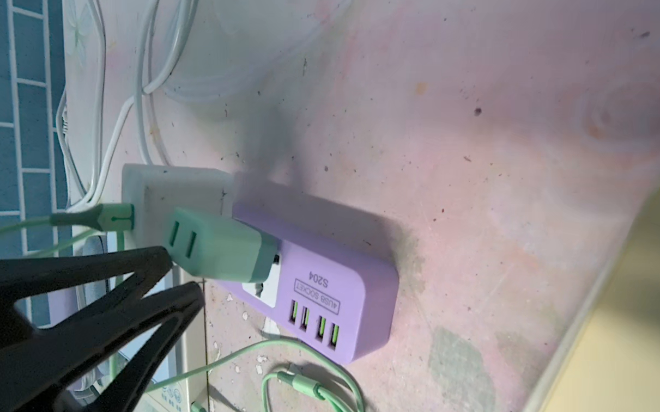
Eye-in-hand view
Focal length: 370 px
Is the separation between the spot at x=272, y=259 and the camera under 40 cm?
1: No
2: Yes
2
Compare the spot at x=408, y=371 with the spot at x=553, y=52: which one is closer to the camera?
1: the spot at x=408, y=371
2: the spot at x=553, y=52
2
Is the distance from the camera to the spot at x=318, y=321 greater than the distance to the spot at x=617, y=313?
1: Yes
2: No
1
